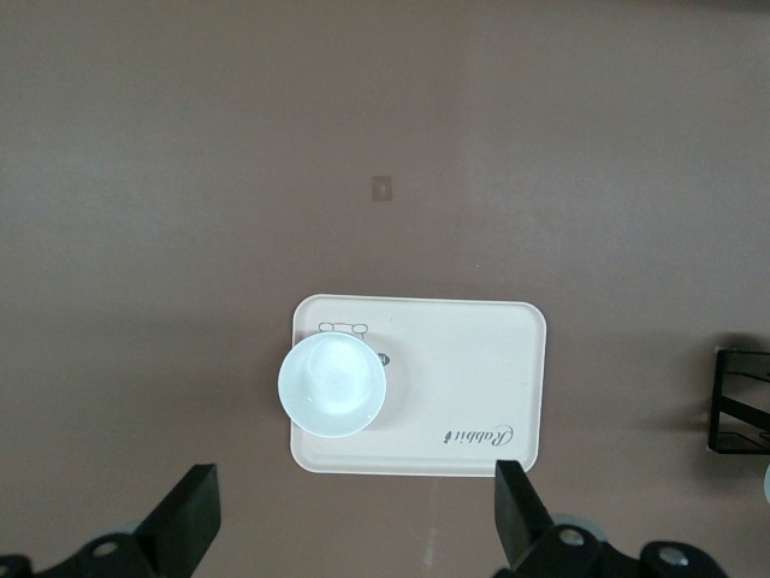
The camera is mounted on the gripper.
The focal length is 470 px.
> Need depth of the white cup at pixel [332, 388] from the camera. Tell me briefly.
The range from the camera to the white cup at pixel [332, 388] is 21.9 inches.
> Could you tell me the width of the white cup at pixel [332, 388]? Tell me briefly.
The real-world width of the white cup at pixel [332, 388] is close to 4.7 inches.
